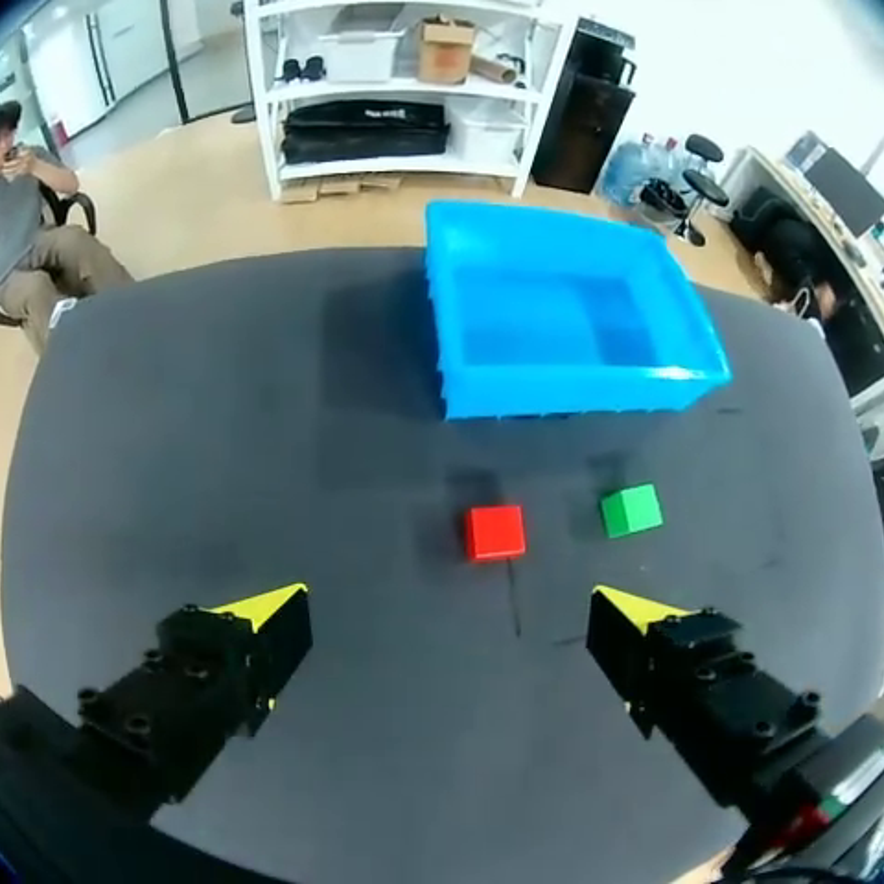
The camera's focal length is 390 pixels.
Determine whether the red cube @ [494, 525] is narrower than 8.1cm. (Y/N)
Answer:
Y
